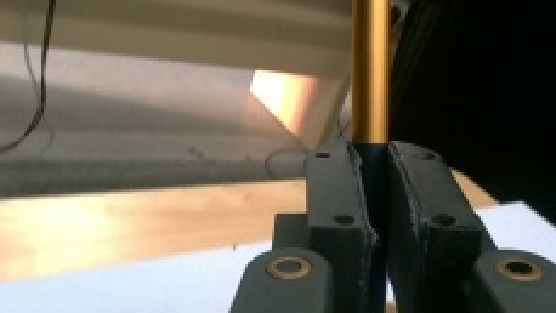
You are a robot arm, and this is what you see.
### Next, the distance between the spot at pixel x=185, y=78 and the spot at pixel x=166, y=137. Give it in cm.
56

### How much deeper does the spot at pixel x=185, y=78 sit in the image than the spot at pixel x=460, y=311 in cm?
231

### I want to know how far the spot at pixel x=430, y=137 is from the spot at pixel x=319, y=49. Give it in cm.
52

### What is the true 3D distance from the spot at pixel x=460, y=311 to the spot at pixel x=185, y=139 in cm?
189

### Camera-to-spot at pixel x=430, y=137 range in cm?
159

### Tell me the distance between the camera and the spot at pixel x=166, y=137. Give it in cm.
191

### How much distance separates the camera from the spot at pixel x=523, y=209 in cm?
60

